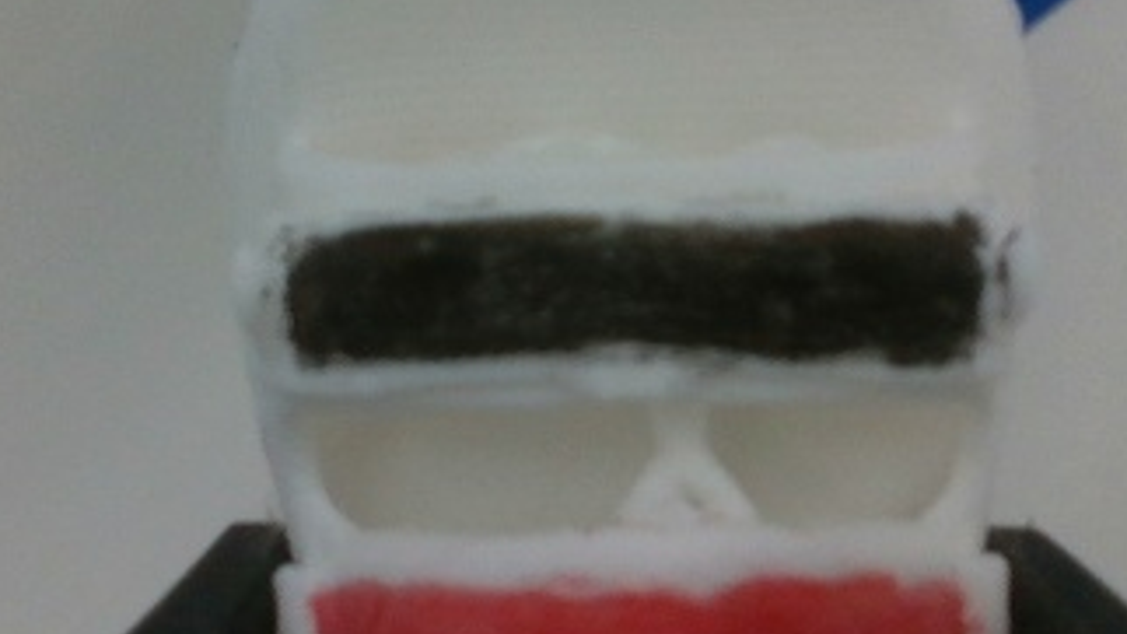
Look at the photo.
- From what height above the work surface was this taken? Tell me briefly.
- The camera is at 18.6 centimetres.
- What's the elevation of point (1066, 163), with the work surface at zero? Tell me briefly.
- Its height is 0.0 centimetres.
